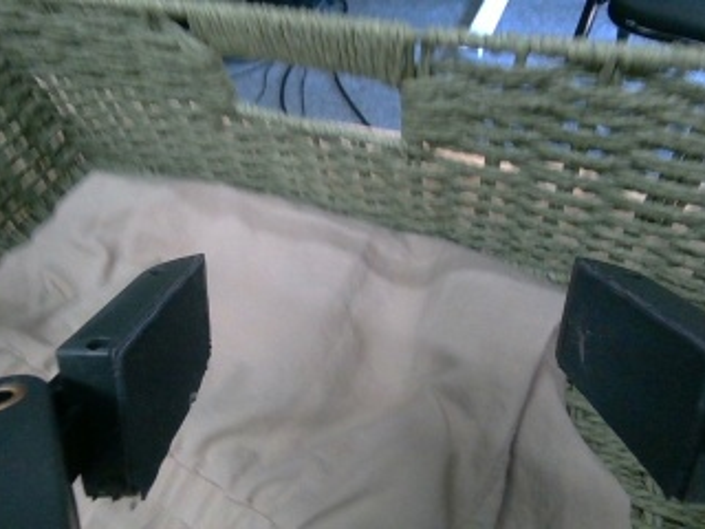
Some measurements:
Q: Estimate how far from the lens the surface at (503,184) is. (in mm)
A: Roughly 186 mm.
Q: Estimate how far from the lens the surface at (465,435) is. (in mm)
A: Roughly 143 mm.
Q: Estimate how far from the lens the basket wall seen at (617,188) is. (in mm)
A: Roughly 165 mm.
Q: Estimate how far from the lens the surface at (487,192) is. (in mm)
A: Roughly 192 mm.
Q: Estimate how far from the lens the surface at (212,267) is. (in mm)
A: Roughly 218 mm.
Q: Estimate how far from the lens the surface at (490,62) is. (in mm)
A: Roughly 146 mm.
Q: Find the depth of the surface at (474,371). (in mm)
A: Maybe 154 mm.
